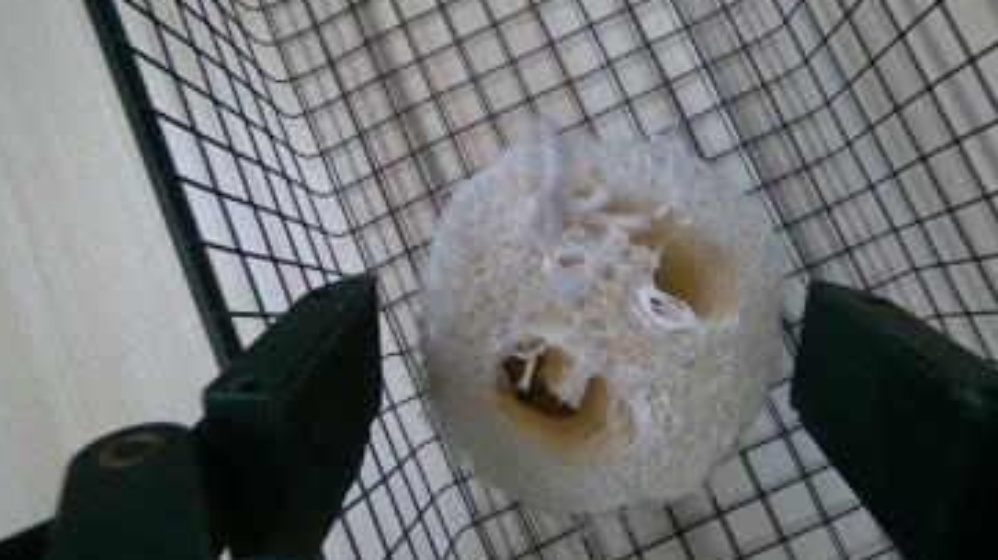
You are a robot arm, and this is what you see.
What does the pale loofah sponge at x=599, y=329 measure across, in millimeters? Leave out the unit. 57
